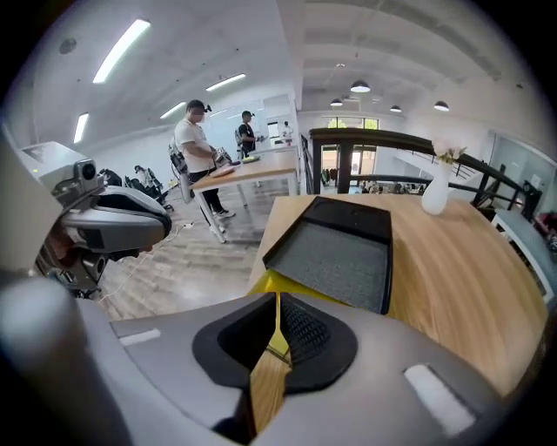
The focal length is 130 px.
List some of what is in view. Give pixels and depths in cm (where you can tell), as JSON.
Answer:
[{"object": "box", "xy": [335, 253], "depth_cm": 22.5}, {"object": "desk", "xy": [247, 165]}]

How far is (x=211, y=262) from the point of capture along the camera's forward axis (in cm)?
135.9

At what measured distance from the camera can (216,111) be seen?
3685mm

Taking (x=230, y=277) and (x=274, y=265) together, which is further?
(x=230, y=277)

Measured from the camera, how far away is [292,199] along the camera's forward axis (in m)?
0.549

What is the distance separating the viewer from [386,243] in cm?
21.1

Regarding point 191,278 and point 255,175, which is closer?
point 255,175

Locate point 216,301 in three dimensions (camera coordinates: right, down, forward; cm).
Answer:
(-54.5, 67.1, 99.8)

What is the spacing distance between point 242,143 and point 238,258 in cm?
249.6

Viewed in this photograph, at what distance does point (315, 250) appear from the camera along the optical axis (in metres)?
0.239

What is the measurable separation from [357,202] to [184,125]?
1787mm

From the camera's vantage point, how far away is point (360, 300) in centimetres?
15.5

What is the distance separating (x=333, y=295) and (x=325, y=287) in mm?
17

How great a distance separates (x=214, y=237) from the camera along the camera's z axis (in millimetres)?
1715

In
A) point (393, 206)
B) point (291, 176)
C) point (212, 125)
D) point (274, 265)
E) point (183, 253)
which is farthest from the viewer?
point (212, 125)

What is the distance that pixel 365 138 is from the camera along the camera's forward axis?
1.561 ft

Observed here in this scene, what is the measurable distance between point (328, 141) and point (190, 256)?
181.9 centimetres

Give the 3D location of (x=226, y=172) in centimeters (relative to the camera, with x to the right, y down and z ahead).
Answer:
(-49.3, -50.1, 115.8)
